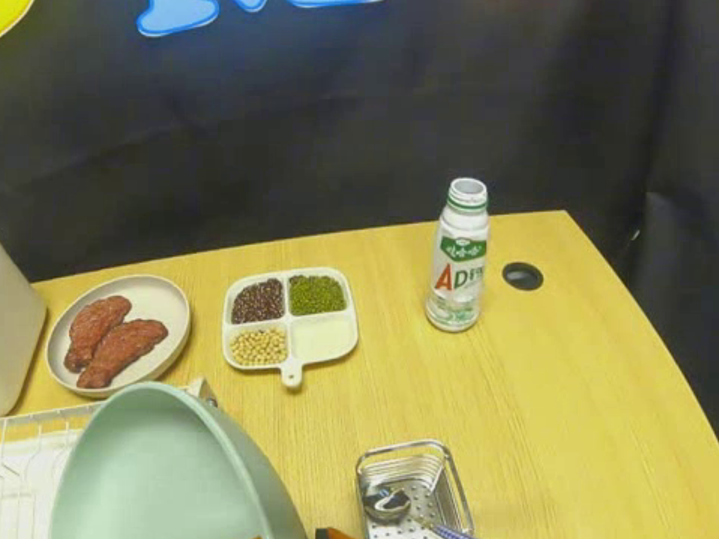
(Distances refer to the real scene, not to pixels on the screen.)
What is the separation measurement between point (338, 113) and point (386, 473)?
1.853 feet

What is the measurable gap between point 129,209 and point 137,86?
0.232m

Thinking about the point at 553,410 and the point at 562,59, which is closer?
the point at 553,410

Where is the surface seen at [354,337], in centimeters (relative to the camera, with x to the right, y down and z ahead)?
(-0.4, 8.4, 53.1)

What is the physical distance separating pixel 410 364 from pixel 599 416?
0.215 meters

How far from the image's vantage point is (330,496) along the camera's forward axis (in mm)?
394

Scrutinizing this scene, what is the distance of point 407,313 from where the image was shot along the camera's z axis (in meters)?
0.579

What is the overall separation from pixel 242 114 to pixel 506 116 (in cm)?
40.6

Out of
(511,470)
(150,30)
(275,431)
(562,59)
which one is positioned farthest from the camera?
(562,59)

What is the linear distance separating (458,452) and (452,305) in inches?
7.02

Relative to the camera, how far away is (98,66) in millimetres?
552

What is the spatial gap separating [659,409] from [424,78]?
58.7 centimetres

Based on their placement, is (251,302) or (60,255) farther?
(60,255)

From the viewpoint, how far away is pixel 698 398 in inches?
30.28

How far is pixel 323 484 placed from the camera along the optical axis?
405mm

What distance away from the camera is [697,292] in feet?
2.470

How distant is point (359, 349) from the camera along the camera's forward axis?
537 millimetres

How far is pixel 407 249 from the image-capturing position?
67.8 cm

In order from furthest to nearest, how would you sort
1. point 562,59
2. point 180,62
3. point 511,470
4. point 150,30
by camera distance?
point 562,59 > point 180,62 > point 150,30 > point 511,470

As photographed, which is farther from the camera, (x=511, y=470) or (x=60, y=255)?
(x=60, y=255)

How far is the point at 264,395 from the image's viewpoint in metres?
0.489

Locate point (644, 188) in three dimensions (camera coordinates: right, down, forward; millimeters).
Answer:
(556, -202, 837)

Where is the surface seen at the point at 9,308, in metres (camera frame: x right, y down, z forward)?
(-0.442, 0.040, 0.512)
